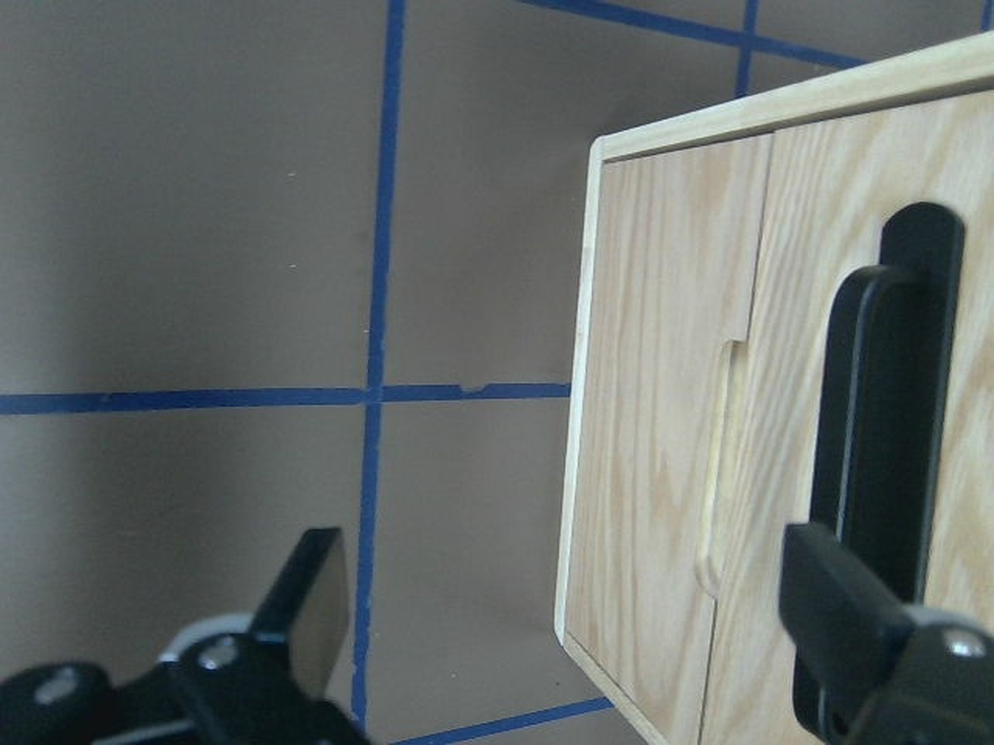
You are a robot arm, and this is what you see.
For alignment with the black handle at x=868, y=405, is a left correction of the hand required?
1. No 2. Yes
1. No
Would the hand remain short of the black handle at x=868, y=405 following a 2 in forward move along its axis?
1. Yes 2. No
1. Yes
